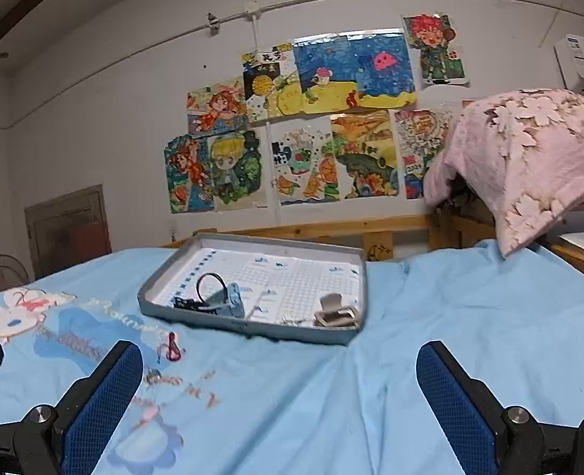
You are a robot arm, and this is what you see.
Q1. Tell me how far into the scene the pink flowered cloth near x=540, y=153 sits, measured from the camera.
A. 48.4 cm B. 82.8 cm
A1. A

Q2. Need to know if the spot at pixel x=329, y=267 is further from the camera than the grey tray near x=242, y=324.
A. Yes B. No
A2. A

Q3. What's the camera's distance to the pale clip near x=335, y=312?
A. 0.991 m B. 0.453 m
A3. B

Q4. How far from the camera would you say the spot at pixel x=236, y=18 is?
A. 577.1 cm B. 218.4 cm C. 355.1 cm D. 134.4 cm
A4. D

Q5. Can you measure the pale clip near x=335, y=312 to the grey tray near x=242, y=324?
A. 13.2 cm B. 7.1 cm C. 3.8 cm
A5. A

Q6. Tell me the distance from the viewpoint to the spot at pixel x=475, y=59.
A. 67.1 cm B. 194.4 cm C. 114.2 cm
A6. C

